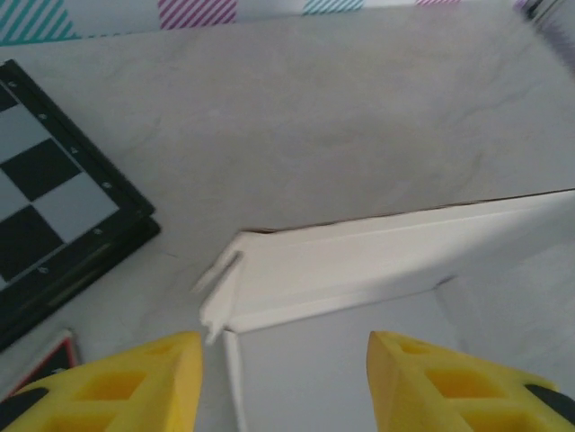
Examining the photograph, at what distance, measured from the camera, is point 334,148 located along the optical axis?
36.4 centimetres

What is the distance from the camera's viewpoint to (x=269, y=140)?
353mm

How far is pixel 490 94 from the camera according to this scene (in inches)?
17.67

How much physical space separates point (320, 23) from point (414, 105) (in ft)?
0.519

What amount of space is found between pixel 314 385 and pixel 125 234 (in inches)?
7.06

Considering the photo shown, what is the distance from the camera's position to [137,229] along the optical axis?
271mm

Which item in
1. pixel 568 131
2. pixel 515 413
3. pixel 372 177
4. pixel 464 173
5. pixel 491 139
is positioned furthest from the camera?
pixel 568 131

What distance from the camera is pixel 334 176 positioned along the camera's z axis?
1.147 feet

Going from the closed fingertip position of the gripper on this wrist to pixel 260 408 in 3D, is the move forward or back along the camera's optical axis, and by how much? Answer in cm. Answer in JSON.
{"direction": "forward", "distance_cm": 16.1}

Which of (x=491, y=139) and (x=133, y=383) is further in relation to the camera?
(x=491, y=139)

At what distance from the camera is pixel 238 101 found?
36.5 centimetres

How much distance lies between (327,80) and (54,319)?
34.9 cm

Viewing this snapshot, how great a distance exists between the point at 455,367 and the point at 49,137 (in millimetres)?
301

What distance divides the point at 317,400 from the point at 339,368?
0.029 m

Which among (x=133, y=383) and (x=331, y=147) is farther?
(x=331, y=147)

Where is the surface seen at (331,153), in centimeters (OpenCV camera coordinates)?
(5.1, -6.5, 36.1)

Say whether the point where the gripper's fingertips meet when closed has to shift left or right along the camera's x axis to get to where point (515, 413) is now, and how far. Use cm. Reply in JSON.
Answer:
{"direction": "right", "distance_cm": 3.7}

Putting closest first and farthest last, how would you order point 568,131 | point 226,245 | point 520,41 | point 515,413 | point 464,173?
point 515,413
point 226,245
point 464,173
point 568,131
point 520,41

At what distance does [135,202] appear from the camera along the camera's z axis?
0.255 metres

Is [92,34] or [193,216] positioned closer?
[193,216]

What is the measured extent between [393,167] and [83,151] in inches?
11.24

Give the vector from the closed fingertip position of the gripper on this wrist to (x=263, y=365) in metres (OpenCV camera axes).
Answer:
(-0.015, 0.077, 0.173)

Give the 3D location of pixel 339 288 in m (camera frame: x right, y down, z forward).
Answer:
(0.040, 0.050, 0.248)

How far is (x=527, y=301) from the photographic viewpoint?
1.093 ft

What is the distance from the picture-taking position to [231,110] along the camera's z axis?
35.9 cm

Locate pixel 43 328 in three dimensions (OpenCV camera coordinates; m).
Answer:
(-0.170, 0.079, 0.248)

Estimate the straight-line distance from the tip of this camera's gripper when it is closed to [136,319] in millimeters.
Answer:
206
